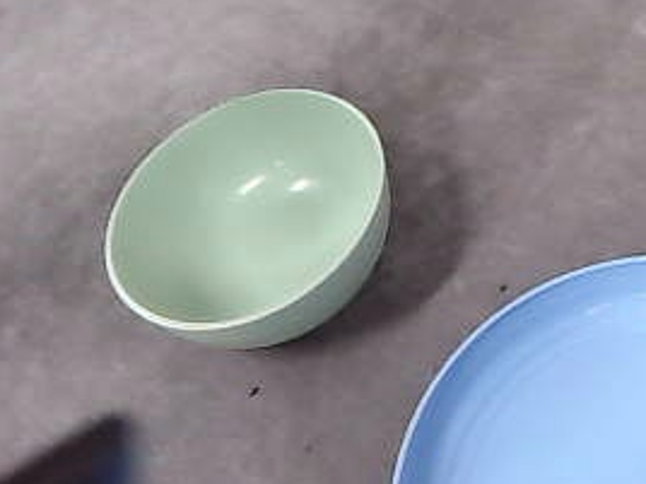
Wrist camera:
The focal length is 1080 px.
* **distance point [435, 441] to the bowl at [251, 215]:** 0.186m
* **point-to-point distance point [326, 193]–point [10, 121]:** 0.241m
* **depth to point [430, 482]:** 0.427m
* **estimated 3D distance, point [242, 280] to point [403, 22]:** 0.182m
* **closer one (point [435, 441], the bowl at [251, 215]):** point [435, 441]
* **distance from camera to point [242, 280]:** 0.547m
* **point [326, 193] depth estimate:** 0.552m
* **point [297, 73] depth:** 0.624m
